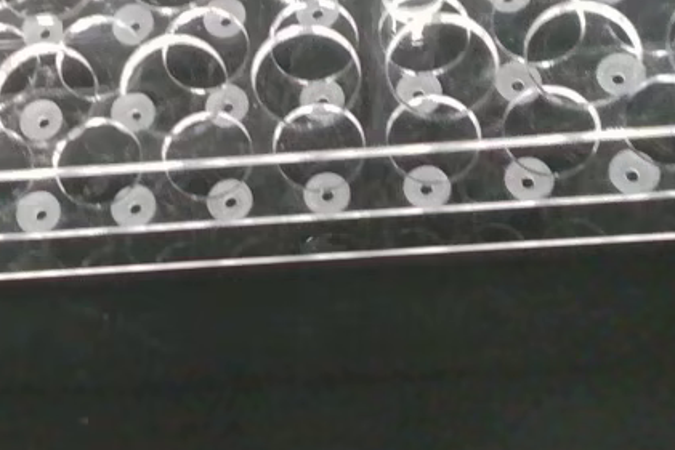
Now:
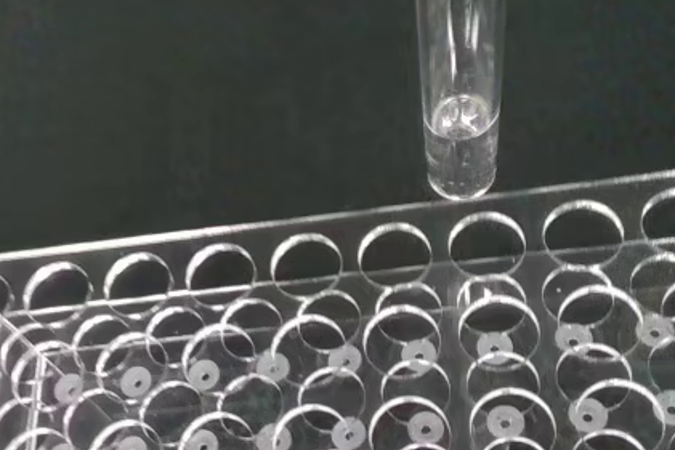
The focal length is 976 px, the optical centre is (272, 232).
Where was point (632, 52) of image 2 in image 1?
out of view
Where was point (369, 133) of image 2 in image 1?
out of view
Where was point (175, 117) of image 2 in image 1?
out of view
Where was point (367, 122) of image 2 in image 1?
out of view
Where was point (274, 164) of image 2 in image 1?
out of view
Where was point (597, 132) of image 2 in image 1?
out of view
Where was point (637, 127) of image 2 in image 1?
out of view
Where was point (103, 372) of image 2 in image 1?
out of view
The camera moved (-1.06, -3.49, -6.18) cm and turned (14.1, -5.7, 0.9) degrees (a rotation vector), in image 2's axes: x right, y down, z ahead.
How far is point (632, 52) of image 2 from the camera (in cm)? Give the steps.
In image 1: out of view, so can't triangulate
Depth ≈ 35.8 cm
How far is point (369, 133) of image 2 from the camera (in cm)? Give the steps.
In image 1: out of view, so can't triangulate
Depth ≈ 36.5 cm
